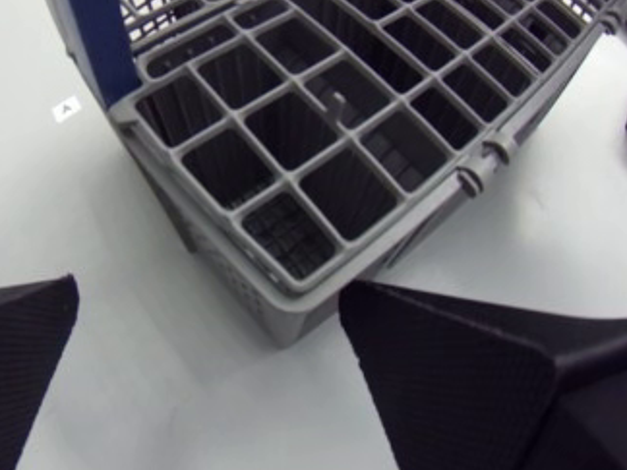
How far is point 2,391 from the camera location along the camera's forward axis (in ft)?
0.202

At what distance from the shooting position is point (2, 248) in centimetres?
19.6

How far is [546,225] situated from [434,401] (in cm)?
18.9

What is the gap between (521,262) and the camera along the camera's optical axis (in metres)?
0.217

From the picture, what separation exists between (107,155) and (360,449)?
20.1 cm

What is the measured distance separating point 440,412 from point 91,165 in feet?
0.711

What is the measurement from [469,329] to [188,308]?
0.507ft

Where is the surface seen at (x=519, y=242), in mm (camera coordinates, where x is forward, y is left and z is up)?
(221, -113, -7)

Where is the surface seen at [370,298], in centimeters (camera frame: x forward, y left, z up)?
(10.2, -1.4, -1.5)

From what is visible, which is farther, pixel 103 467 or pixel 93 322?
pixel 93 322

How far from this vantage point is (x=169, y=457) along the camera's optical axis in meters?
0.172

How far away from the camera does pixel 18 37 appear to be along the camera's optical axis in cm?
25.1

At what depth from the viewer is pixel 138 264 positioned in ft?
0.662

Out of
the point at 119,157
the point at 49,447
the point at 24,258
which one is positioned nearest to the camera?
the point at 49,447

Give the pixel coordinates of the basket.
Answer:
(362, 68)

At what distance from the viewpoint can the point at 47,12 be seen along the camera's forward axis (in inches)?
10.27

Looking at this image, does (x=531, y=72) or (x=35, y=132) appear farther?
(x=35, y=132)

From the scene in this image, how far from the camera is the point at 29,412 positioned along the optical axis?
0.234ft
